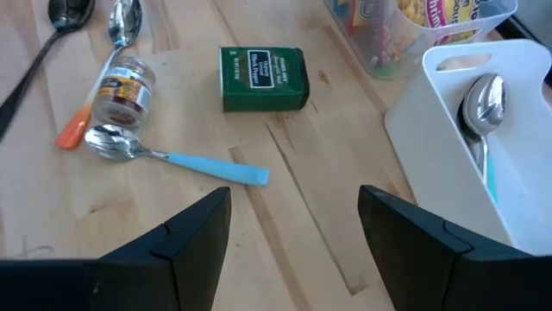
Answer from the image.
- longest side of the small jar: 58mm.
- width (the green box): 79mm.
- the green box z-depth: 260mm.
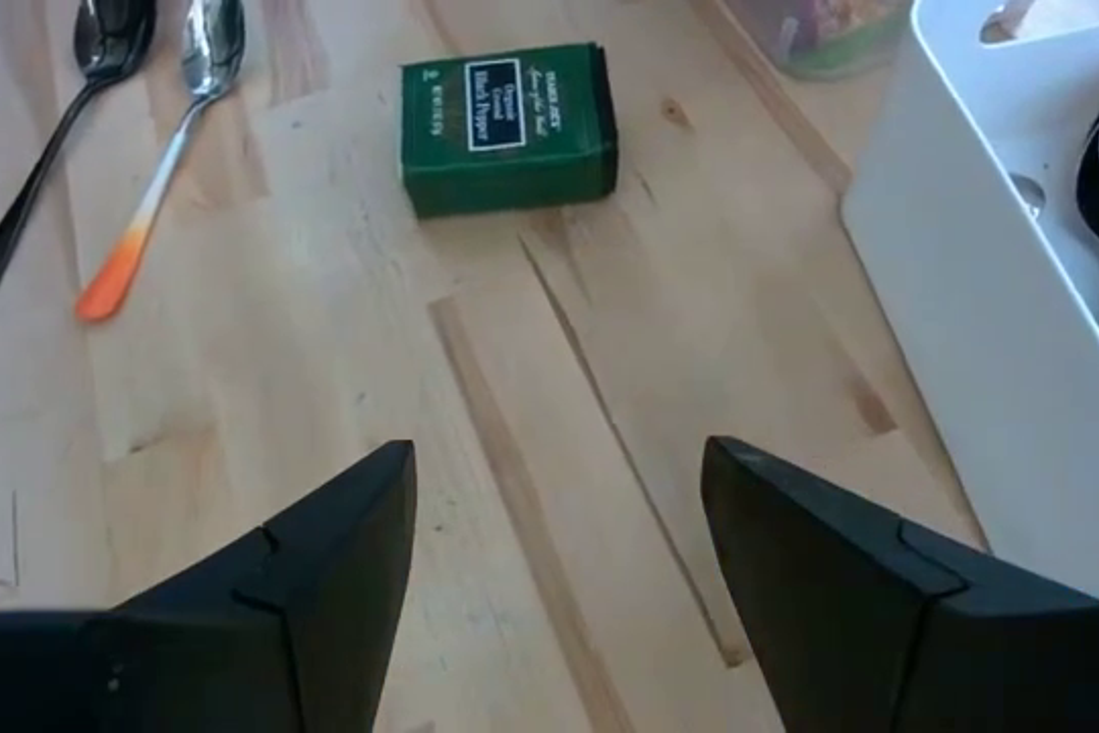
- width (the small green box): 78mm.
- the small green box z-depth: 249mm.
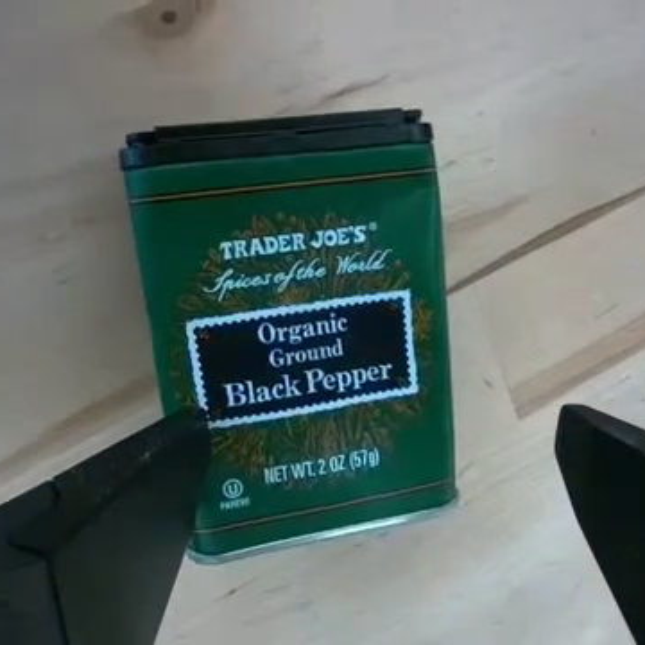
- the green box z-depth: 99mm.
